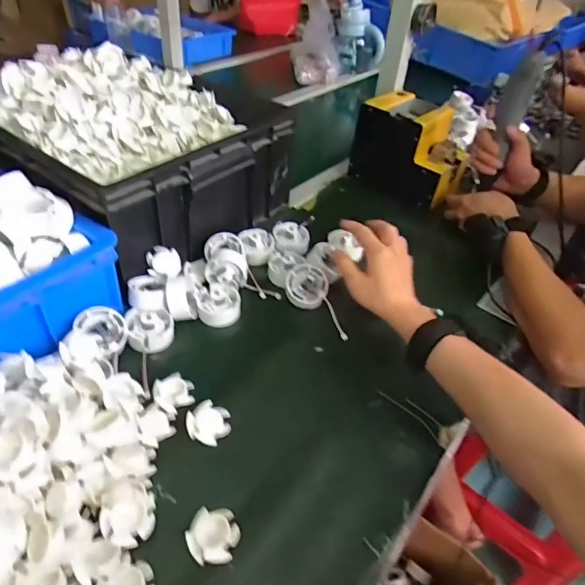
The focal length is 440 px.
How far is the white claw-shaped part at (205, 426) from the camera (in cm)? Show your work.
Endpoints: (208, 399), (208, 446)
Actual size ≈ 4.8 cm
Apparent size = 446 − 399 = 47 px
Distance from the camera = focal length × actual size / apparent size = 440 × 4.8 / 47 = 44.9 cm
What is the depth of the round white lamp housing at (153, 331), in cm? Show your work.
Endpoints: (127, 330), (174, 330)
Actual size ≈ 5.6 cm
Apparent size = 174 − 127 = 47 px
Distance from the camera = focal length × actual size / apparent size = 440 × 5.6 / 47 = 52.4 cm
